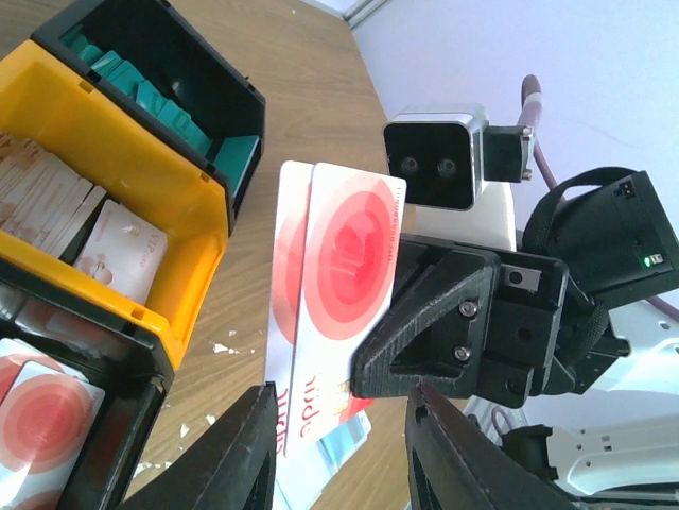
1. During a left-to-right gripper sweep in the camera's view, is the white VIP card @ (121, 255) reached after or before the gripper's present spot?
Before
2. If this shot were displayed unmirrored, unlike a selfie preview, is the white VIP card @ (121, 255) on the left or right of the teal credit card @ (231, 162)?
Left
3. Would shifting the gripper to the left, as the camera sees it, shrink its sideways misalignment with the teal credit card @ (231, 162)?
Yes
4. If the items were numbered upward starting from the bottom of the picture, which of the teal credit card @ (231, 162) or the white VIP card @ (121, 255) gets the smaller number?
The white VIP card
